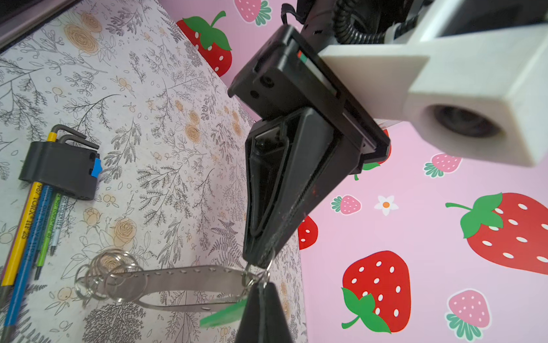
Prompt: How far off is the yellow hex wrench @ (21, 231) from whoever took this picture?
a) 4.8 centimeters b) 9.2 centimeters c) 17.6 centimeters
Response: c) 17.6 centimeters

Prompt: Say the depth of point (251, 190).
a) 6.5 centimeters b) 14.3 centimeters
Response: b) 14.3 centimeters

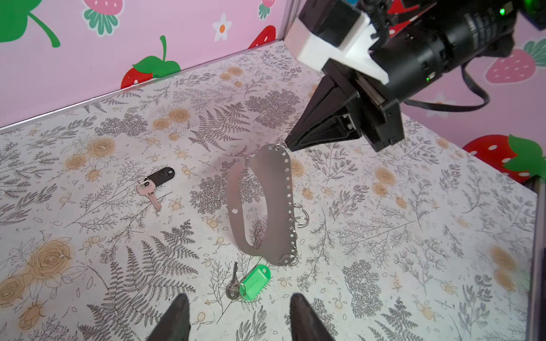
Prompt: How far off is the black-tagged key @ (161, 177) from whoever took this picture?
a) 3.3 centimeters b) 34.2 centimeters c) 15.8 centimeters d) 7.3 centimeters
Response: b) 34.2 centimeters

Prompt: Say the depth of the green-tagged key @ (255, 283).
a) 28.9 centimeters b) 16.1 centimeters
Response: a) 28.9 centimeters

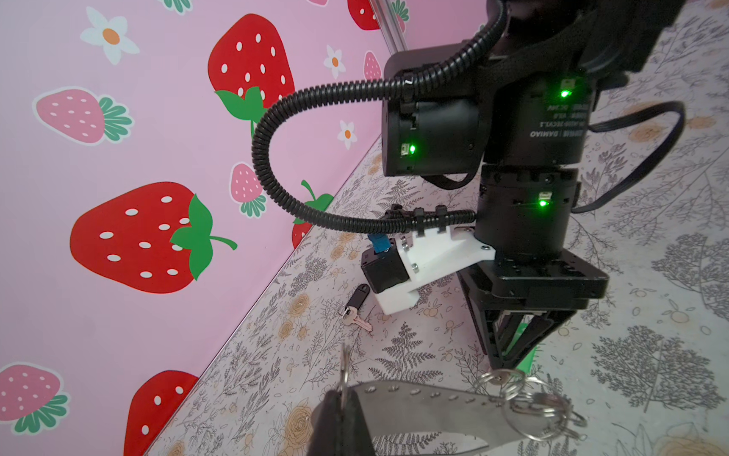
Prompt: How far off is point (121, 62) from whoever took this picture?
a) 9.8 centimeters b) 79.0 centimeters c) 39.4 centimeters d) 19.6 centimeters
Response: c) 39.4 centimeters

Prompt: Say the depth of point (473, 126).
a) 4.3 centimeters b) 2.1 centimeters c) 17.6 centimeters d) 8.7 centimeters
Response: c) 17.6 centimeters

